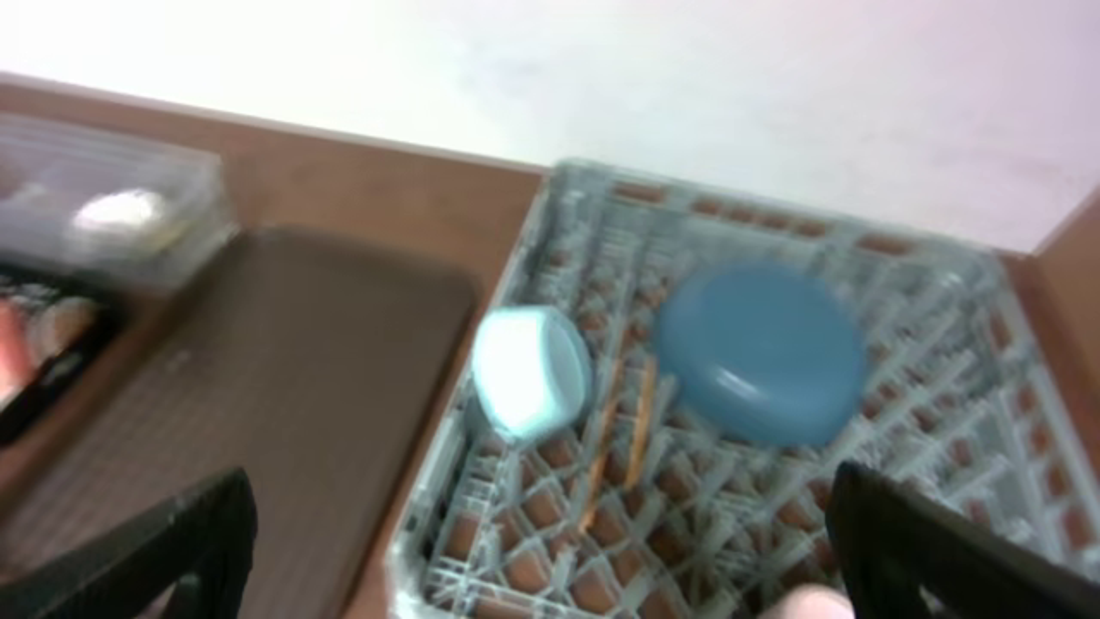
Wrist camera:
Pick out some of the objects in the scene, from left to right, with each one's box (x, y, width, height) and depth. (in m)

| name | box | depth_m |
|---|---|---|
| dark brown mat | [0, 230, 473, 389] | 0.557 |
| clear plastic container | [0, 113, 237, 179] | 0.633 |
| black tray | [0, 256, 125, 189] | 0.595 |
| gray dish rack | [387, 162, 713, 455] | 0.527 |
| wooden chopstick | [579, 356, 45, 177] | 0.493 |
| wooden chopstick | [626, 356, 31, 134] | 0.526 |
| blue bowl | [655, 263, 213, 184] | 0.475 |

